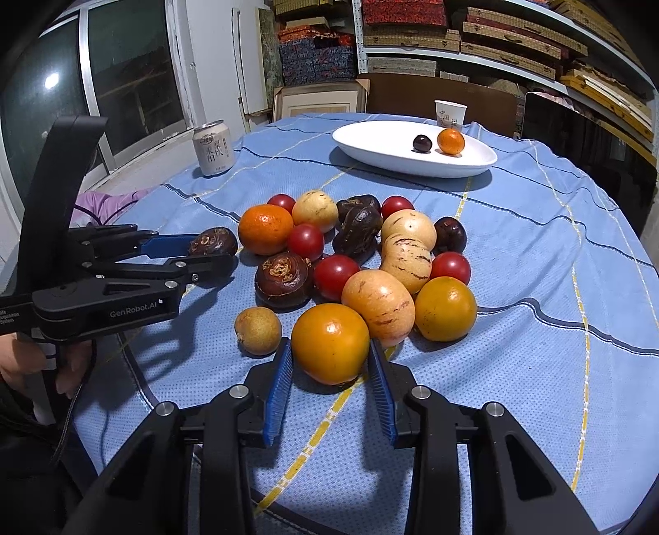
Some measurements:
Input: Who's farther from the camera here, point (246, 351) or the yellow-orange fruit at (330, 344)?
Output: Point (246, 351) is the farther one.
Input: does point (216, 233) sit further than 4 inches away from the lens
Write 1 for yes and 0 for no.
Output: 1
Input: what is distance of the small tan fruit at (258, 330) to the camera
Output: 5.1 inches or so.
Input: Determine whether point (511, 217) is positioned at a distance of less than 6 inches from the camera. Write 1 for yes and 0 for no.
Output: 0
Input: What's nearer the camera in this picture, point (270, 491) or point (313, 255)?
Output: Closer: point (270, 491)
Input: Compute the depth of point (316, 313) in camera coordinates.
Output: The camera is 4.6 inches from point (316, 313).
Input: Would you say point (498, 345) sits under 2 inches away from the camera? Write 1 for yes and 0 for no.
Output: 0
